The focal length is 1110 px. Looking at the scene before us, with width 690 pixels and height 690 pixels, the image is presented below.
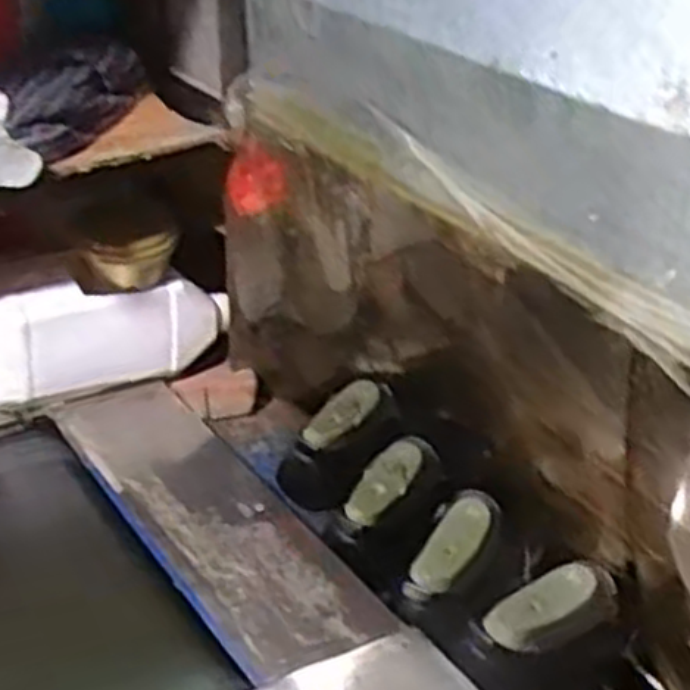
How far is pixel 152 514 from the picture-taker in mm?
1007

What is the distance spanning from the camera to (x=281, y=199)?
1109 millimetres

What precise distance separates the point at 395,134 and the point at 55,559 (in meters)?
0.492

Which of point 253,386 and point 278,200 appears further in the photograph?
point 253,386

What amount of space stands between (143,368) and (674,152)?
2.207ft

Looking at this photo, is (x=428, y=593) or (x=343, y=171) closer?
(x=428, y=593)

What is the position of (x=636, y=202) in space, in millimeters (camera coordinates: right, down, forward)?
(188, -92, 730)

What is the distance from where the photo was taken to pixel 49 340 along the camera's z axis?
1.126 meters

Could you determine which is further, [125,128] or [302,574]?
[125,128]

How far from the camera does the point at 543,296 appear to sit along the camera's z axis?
111.9cm

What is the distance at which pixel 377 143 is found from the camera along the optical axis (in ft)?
3.186

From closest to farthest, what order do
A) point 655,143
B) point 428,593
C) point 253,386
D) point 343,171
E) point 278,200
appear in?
point 655,143 → point 428,593 → point 343,171 → point 278,200 → point 253,386

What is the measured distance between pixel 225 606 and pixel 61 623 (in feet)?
0.636

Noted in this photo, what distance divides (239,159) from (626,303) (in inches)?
19.24

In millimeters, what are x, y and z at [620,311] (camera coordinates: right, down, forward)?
(189, -23, 772)

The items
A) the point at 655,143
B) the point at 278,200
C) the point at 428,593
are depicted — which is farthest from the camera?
the point at 278,200

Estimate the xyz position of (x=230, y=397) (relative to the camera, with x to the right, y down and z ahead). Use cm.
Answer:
(-13.1, 6.0, 126.0)

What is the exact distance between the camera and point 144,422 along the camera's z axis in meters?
1.208

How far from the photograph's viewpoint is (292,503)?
1.109 m

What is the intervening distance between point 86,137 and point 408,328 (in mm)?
369

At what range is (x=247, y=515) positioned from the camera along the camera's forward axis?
1019mm

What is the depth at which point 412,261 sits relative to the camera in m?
1.094

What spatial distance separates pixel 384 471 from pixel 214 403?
0.948 ft
